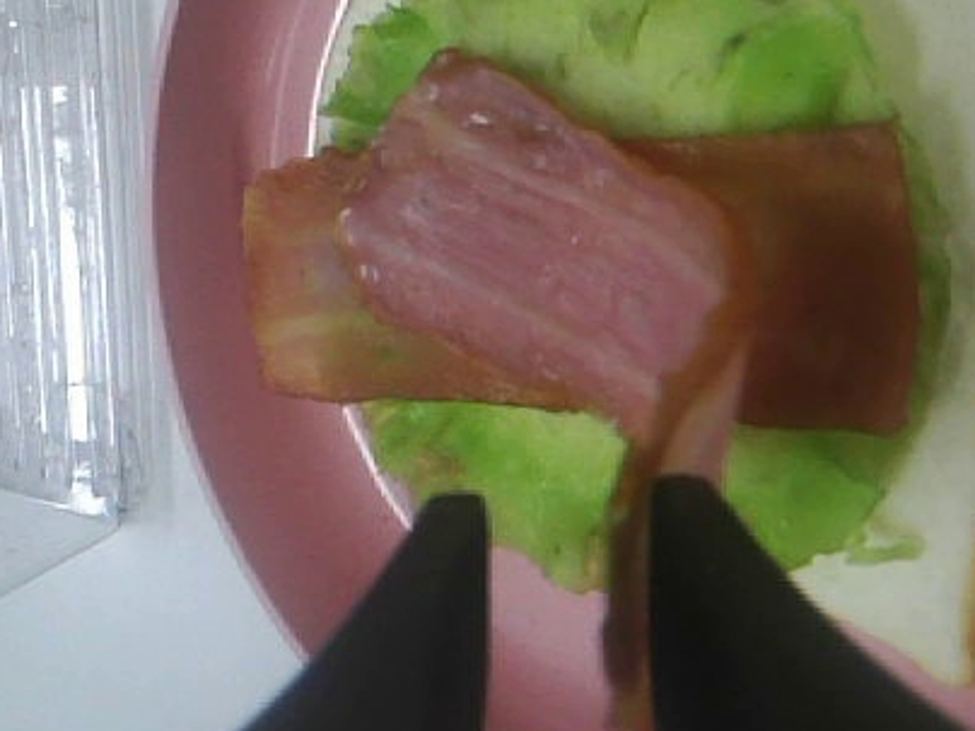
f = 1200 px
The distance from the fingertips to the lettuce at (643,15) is 0.099 m.
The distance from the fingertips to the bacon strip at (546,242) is 0.083 m.
